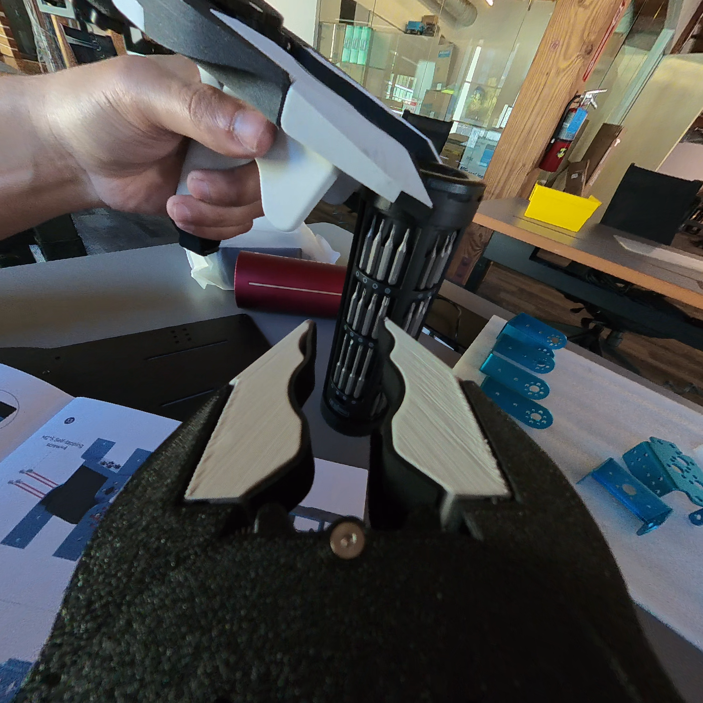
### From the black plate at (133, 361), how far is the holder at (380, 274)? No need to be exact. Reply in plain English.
Straight line: 218 millimeters.

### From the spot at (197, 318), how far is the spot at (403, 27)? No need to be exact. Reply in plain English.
Straight line: 4958 millimeters.

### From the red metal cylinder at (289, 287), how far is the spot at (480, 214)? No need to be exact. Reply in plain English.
Straight line: 921 millimeters.

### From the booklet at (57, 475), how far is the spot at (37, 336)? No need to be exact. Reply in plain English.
Straight line: 145 millimeters.

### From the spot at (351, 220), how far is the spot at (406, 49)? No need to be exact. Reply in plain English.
Straight line: 2227 millimeters.

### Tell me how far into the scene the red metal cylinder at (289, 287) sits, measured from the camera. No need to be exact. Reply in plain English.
298 millimeters or so.

